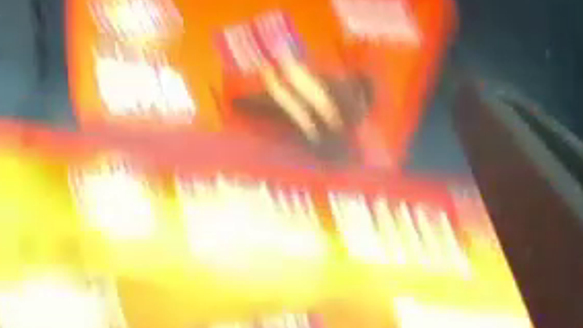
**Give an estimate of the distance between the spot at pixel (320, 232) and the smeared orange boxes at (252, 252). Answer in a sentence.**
My estimate is 2.4cm.

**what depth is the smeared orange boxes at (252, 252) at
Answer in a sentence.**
I'd say 23.2cm.

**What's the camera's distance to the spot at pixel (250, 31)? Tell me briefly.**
Around 37.4cm.

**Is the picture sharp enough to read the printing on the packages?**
No, it's too blurred

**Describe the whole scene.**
The view is heavily blurred, with bright orange and yellow packages or boxes filling most of it. They carry washed-out pale markings, and the upper one has a dark patch with pale yellow streaks. A dark, slanted object runs along the right side against a dark bluish-grey background.

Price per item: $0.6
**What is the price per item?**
$0.6

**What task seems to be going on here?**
Unclear; possibly reaching toward packaged goods

